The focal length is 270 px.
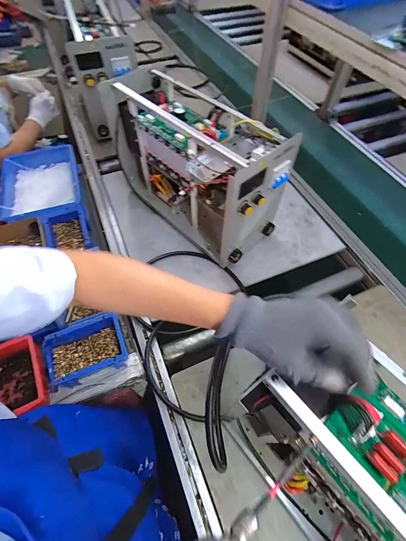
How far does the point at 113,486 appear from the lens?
1.224ft

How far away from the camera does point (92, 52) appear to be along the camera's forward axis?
79.3 cm

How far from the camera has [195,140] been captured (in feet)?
1.821

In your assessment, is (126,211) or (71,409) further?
(126,211)

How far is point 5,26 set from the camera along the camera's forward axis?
1408 millimetres

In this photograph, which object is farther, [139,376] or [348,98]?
[348,98]

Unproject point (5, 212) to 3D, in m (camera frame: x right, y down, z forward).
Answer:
(-0.548, -0.161, 0.744)

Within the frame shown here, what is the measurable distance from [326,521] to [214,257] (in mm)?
571

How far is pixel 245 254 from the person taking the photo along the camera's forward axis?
73.6 centimetres

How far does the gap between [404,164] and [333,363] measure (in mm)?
1055

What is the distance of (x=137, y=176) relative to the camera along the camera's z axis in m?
0.888

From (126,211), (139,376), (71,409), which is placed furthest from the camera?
(126,211)

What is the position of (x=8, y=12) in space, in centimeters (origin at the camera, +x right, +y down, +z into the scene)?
(-112.1, -149.1, 154.6)

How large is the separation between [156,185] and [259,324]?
2.106ft

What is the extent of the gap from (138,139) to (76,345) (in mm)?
545

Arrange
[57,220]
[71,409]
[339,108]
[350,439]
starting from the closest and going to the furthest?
[350,439]
[71,409]
[57,220]
[339,108]

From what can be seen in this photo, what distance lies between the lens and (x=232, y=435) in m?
0.516

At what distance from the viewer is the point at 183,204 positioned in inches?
32.92

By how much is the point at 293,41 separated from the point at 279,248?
136.2 centimetres

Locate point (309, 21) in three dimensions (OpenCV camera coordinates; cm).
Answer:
(27.4, -64.2, 69.0)

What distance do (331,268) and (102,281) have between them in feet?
2.190

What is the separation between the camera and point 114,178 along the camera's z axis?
3.106 ft
